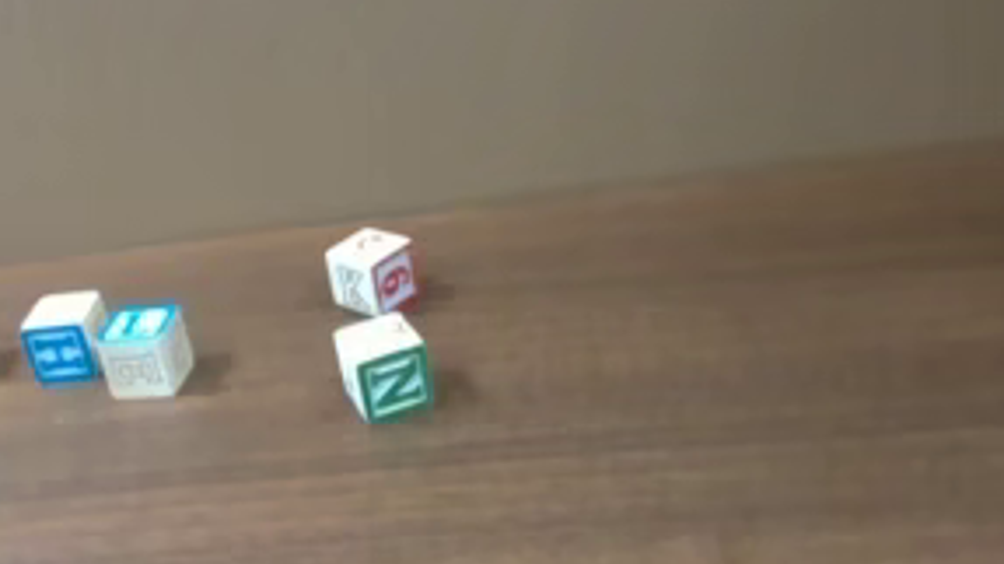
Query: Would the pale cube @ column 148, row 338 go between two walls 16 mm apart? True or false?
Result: False
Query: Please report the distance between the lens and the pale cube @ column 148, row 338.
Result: 486 mm
